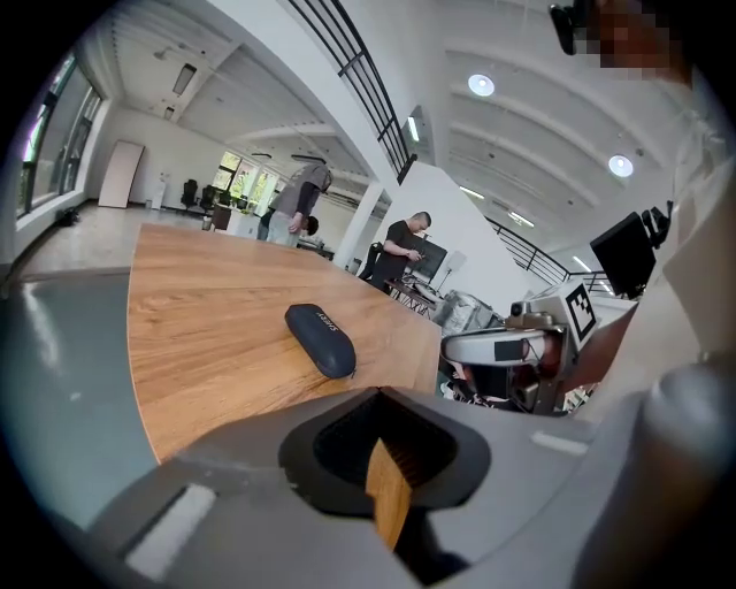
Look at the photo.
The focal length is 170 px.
Measured point to point, the spot at pixel (526, 244) and the case at (321, 339) are 6.44 metres apart.
The z-distance from the camera to the spot at pixel (400, 199) is 3.88 metres.
The depth of the case at (321, 339) is 0.25 metres.
The spot at pixel (340, 231) sits 4.51 metres from the camera.
The spot at pixel (526, 244) lies at roughly 4.18 metres from the camera.
Between the spot at pixel (508, 159) and the spot at pixel (306, 188), the nearer to the camera turns out to be the spot at pixel (306, 188).
